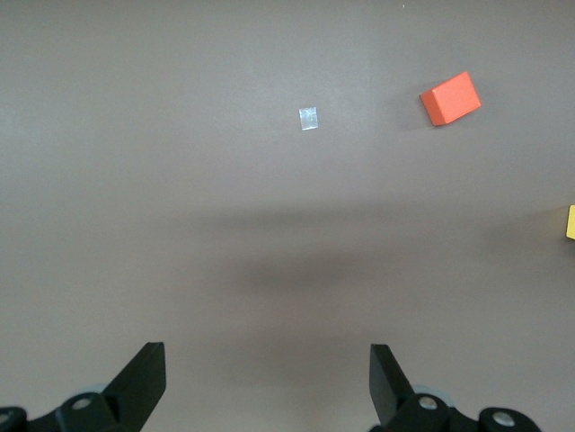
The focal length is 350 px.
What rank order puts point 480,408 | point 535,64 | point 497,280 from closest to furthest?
point 535,64
point 497,280
point 480,408

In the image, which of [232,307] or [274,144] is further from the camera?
[232,307]

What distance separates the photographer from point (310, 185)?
0.53 metres

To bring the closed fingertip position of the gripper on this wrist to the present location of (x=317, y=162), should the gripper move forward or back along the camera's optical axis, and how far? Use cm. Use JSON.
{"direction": "forward", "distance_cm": 35.6}

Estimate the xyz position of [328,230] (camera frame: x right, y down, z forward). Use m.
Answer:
(0.059, 0.017, 0.540)

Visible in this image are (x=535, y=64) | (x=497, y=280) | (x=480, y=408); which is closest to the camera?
(x=535, y=64)

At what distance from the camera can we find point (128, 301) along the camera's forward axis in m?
0.58

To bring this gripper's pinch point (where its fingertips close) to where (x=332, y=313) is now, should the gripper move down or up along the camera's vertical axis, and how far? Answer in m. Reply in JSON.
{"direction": "down", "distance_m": 0.090}

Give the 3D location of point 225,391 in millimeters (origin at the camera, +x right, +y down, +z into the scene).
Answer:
(-114, 299, 606)

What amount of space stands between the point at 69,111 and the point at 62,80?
4.4 cm

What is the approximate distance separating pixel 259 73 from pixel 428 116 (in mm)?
251

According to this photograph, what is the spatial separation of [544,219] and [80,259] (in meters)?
0.73

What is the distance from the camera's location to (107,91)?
0.51m

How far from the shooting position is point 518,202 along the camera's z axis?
52.1 centimetres

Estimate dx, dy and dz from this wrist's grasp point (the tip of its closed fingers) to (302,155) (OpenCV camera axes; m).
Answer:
(0.028, -0.158, 0.354)

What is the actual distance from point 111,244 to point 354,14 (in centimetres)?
50.2

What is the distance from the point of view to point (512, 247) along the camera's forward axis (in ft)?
1.76

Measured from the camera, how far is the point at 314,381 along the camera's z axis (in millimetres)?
595

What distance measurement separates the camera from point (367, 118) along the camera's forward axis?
0.50m

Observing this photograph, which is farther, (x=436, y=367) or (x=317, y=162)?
(x=436, y=367)

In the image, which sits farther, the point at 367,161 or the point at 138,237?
the point at 138,237

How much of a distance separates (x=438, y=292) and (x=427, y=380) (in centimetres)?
16.0

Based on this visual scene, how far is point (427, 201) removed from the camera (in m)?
0.53

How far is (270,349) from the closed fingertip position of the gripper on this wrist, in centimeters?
45.0

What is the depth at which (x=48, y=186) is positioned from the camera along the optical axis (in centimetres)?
54.2

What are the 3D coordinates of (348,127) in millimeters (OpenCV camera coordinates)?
(84, -135, 508)

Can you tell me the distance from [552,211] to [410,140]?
243 mm
